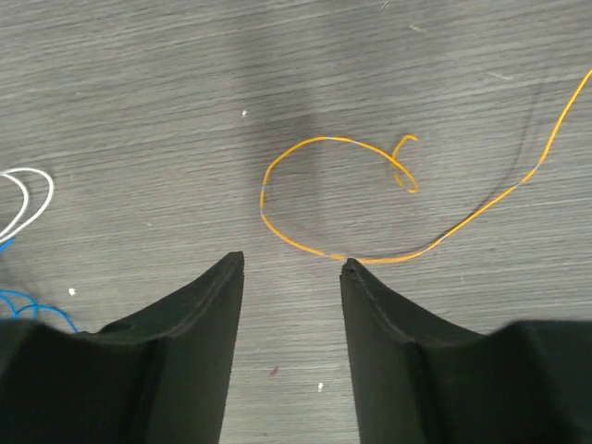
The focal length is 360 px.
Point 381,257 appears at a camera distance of 0.219 m.
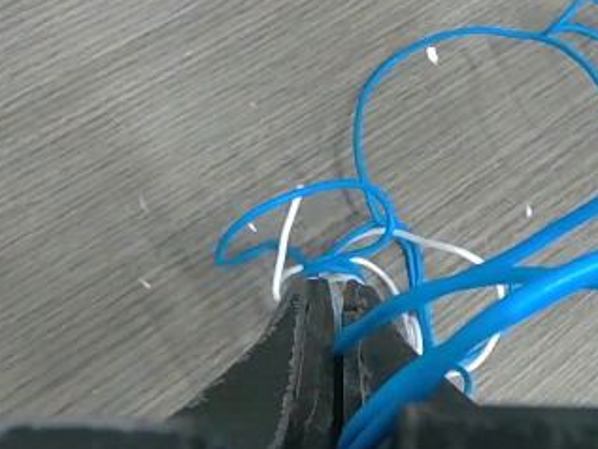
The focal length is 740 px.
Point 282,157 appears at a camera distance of 0.223 m.
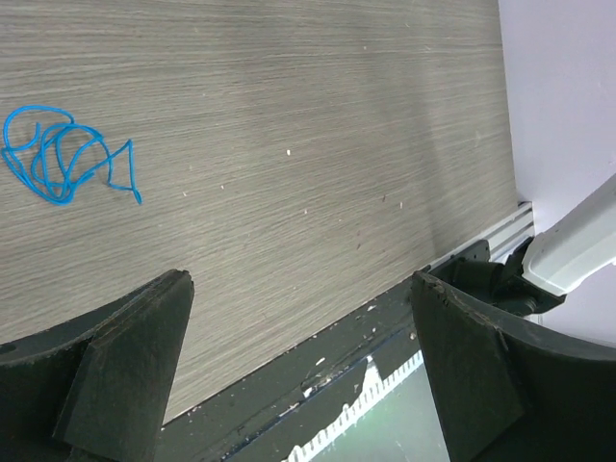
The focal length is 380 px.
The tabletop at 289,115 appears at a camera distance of 0.370 m.
